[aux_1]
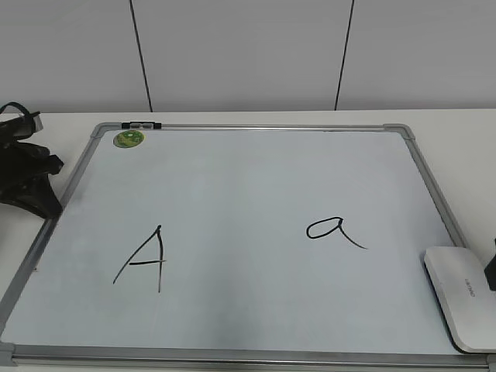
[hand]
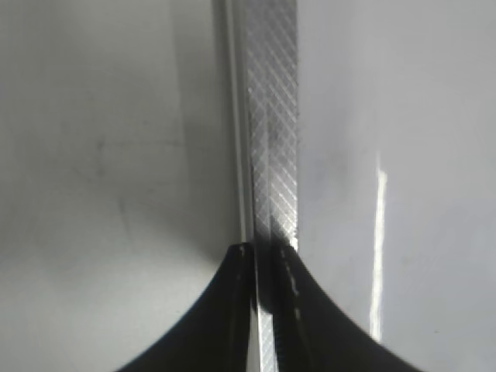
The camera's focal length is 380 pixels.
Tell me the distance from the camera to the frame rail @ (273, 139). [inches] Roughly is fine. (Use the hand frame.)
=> 4 in
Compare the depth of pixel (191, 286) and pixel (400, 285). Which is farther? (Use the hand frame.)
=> pixel (400, 285)
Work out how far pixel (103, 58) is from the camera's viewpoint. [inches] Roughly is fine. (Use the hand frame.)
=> 4 in
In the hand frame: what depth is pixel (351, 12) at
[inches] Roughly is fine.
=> 4 in
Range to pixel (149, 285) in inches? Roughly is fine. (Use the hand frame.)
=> 5 in
